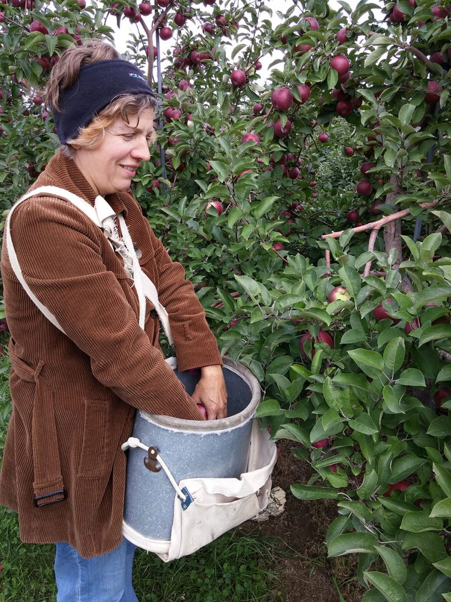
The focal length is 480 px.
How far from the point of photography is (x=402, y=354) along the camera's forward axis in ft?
2.81

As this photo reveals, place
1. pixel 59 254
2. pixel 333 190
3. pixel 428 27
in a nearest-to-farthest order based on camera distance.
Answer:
1. pixel 59 254
2. pixel 428 27
3. pixel 333 190

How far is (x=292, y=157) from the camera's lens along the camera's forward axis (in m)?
2.10

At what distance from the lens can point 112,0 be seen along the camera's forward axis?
79.2 inches

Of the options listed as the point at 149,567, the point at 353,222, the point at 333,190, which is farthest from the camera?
the point at 333,190

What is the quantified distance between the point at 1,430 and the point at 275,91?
5.21 feet

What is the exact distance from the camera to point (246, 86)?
84.1 inches

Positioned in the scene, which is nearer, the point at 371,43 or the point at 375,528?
the point at 375,528

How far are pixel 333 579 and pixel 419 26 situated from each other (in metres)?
1.87

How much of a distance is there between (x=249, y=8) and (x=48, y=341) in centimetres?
181

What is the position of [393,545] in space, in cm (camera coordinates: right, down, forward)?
(30, 44, 86)

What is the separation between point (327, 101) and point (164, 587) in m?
1.87

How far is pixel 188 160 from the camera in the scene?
192 cm

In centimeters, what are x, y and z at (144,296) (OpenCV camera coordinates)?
(-19, -1, 116)

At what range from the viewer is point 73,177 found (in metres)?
1.00

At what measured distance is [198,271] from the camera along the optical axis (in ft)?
5.77

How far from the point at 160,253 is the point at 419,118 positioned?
979 mm

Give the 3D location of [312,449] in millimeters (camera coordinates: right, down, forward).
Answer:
(179, 305, 993)

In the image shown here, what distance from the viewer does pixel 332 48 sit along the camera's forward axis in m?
1.67

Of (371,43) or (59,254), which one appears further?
(371,43)

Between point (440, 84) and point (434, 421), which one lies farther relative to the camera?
point (440, 84)

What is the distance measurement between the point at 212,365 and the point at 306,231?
46.6 inches

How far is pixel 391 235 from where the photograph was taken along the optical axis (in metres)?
1.66
